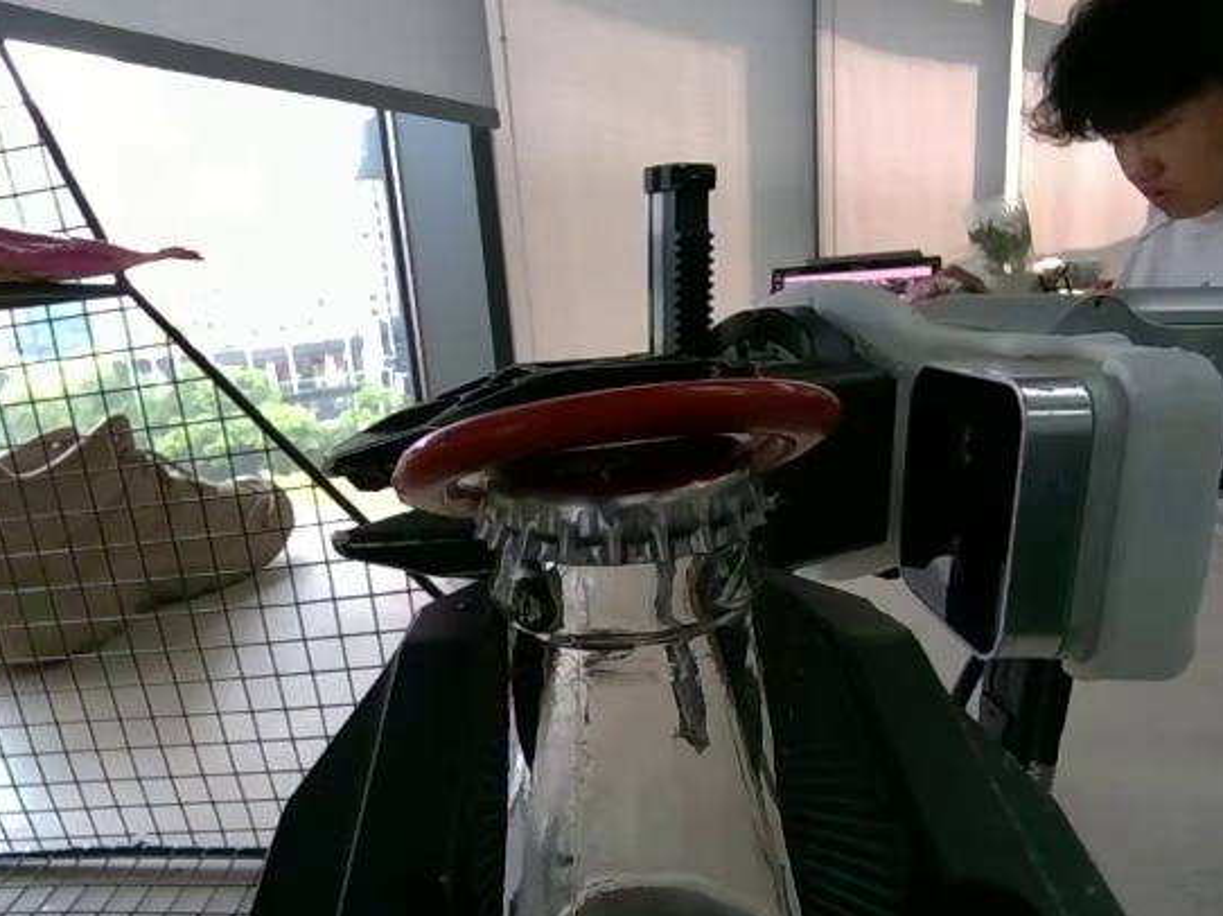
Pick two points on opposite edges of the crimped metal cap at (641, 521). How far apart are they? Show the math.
Actual size ≈ 2.8 cm
Opposite edges: (477, 532), (763, 513)
Size in the image = √((763 − 477)² + (532 − 513)²) = 287 px
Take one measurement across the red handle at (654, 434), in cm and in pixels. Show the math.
Actual size ≈ 4.4 cm
Opposite edges: (395, 475), (838, 406)
Size in the image = √((838 − 395)² + (475 − 406)²) = 448 px
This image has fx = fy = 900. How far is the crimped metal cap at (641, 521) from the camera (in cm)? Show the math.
Distance from the camera = focal length × actual size ÷ size in the image = 900 × 2.8 ÷ 287 = 8.8 cm
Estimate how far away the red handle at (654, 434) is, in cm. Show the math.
Distance from the camera = focal length × actual size ÷ size in the image = 900 × 4.4 ÷ 448 = 8.8 cm
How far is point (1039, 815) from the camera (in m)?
0.068
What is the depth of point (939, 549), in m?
0.131
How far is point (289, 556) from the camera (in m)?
0.685
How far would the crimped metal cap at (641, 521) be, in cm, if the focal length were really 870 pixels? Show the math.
Distance from the camera = focal length × actual size ÷ size in the image = 870 × 2.8 ÷ 287 = 8.5 cm
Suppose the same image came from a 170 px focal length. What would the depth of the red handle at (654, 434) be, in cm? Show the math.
Distance from the camera = focal length × actual size ÷ size in the image = 170 × 4.4 ÷ 448 = 1.7 cm
